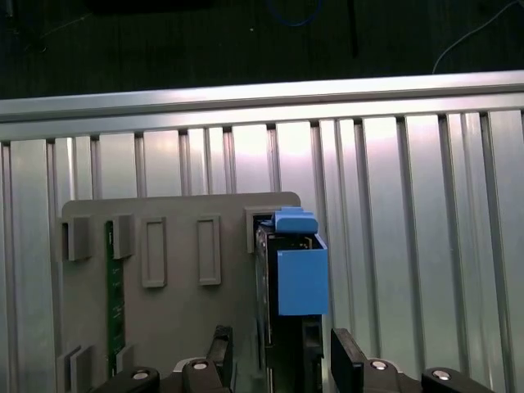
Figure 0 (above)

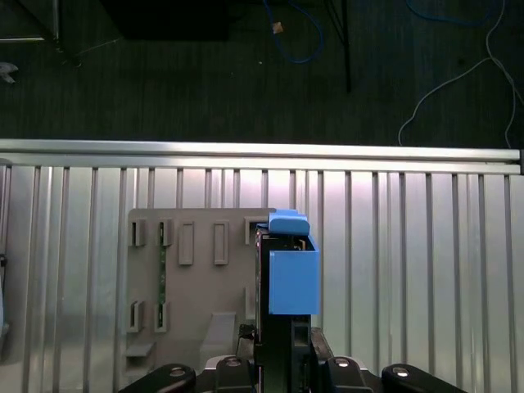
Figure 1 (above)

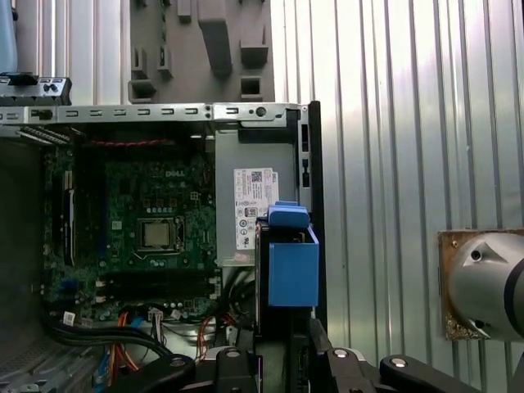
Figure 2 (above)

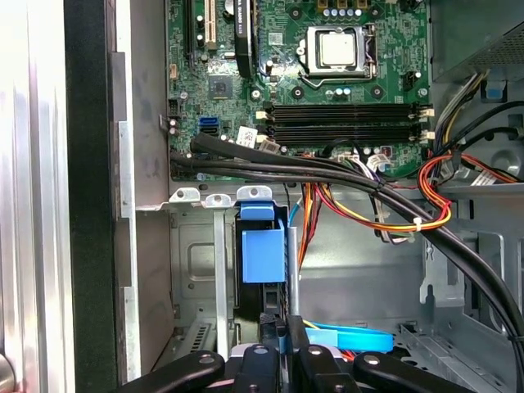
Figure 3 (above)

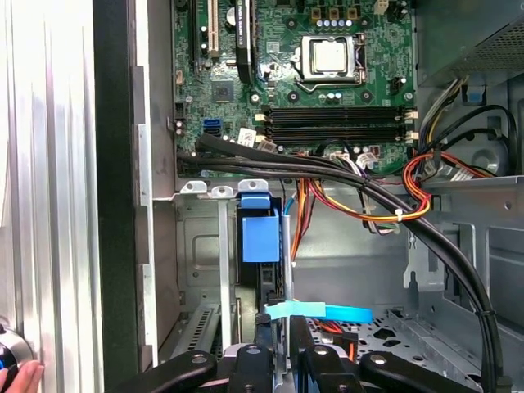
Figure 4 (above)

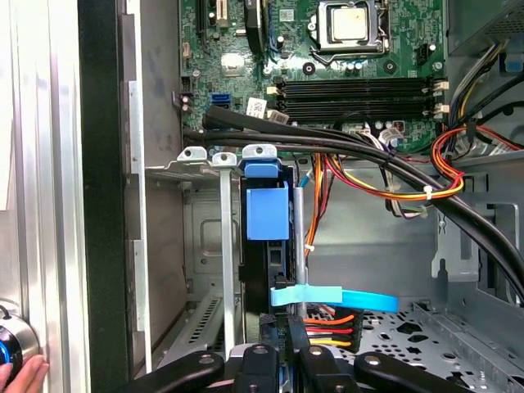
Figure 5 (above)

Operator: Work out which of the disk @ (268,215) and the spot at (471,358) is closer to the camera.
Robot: the disk @ (268,215)
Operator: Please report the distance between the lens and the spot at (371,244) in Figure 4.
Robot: 13.7 in
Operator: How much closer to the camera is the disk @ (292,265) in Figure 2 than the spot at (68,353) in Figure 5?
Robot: 7.9 in
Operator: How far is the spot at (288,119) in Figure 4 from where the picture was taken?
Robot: 12.6 in
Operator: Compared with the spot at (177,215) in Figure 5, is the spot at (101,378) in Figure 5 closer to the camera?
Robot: yep
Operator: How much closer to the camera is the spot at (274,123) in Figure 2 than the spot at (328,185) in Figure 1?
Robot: 6.2 in
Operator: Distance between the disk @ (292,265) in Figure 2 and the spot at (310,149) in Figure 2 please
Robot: 7.6 in
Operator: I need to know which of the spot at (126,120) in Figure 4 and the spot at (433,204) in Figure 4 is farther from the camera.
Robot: the spot at (433,204) in Figure 4
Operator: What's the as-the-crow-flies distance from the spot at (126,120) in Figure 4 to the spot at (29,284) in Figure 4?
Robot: 10.9 in
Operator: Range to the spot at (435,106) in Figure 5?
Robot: 11.2 in
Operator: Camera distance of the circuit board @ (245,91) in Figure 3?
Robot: 11.8 in
